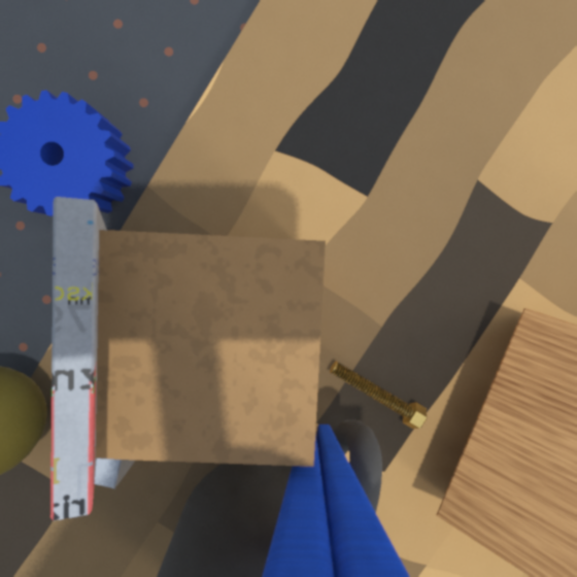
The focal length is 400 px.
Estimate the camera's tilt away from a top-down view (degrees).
4 deg
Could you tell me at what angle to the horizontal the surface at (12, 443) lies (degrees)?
63 deg
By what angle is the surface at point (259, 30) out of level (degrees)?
0 deg
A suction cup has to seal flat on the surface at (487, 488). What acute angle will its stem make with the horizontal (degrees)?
56 deg
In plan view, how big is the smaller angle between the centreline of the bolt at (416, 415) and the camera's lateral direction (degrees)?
31 deg
